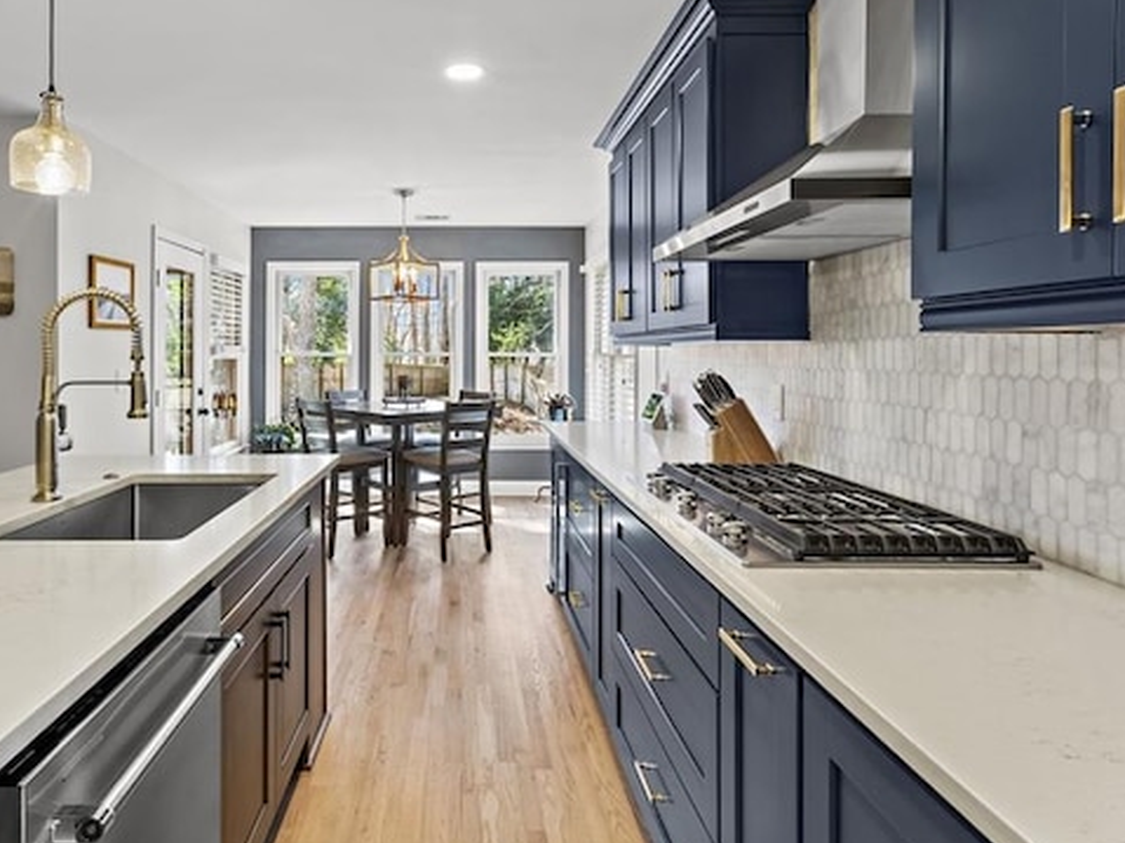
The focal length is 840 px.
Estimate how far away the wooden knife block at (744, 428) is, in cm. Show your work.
Edge pixels: (711, 454), (777, 454)
Actual size ≈ 22.5 cm
Size in the image = 777 − 711 = 66 px
Depth = focal length × actual size / size in the image = 840 × 22.5 / 66 = 286.4 cm
